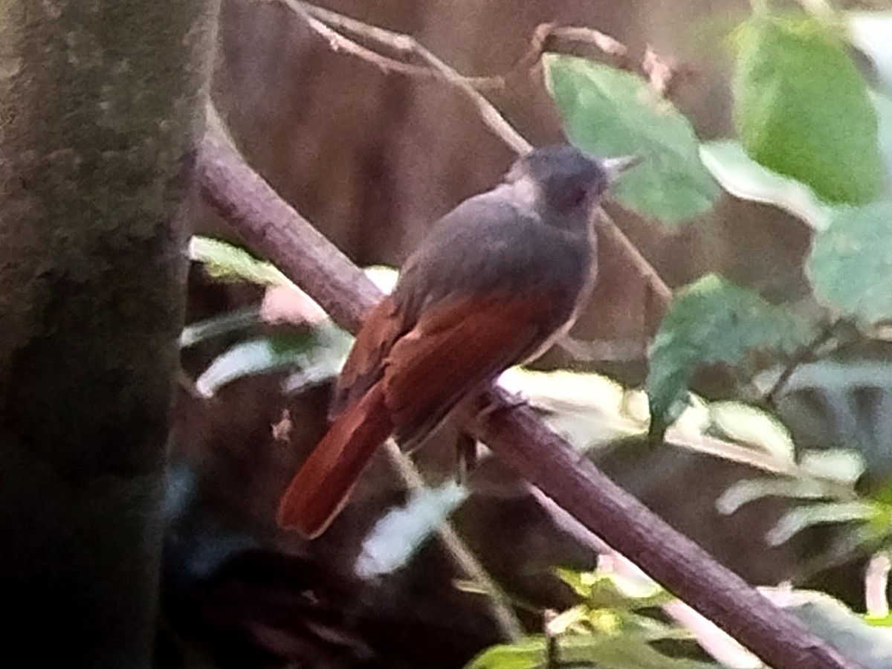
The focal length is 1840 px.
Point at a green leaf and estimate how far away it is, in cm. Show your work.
Location: (806, 108)
Endpoints: (754, 17), (861, 202)
Size in pixels = sqrt((861 - 754)^2 + (202 - 17)^2) = 214 px
Physical size ≈ 6.2 cm
Depth = focal length * physical size / size in pixels = 1840 * 6.2 / 214 = 53.3 cm
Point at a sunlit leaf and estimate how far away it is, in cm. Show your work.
Location: (633, 130)
Endpoints: (553, 53), (705, 210)
Size in pixels = sqrt((705 - 553)^2 + (210 - 53)^2) = 219 px
Physical size ≈ 6.6 cm
Depth = focal length * physical size / size in pixels = 1840 * 6.6 / 219 = 55.5 cm
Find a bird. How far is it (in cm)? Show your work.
Location: (459, 317)
Endpoints: (279, 525), (621, 156)
Size in pixels = sqrt((621 - 279)^2 + (525 - 156)^2) = 503 px
Physical size ≈ 15.2 cm
Depth = focal length * physical size / size in pixels = 1840 * 15.2 / 503 = 55.6 cm
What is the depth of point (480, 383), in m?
0.55
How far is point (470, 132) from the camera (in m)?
0.61
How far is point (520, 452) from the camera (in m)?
0.56
